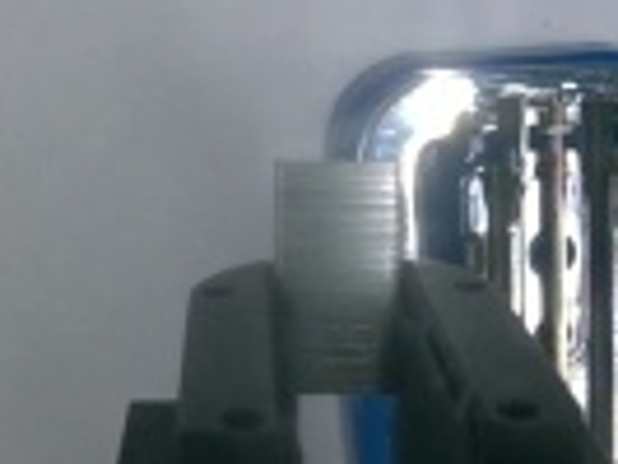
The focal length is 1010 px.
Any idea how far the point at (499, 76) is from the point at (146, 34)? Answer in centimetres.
5.7
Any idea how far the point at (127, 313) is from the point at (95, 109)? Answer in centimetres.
3.5
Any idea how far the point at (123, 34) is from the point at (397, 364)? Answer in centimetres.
9.0
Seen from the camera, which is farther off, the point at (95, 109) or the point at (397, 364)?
point at (95, 109)
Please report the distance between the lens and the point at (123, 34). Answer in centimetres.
16.7
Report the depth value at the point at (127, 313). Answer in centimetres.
17.1
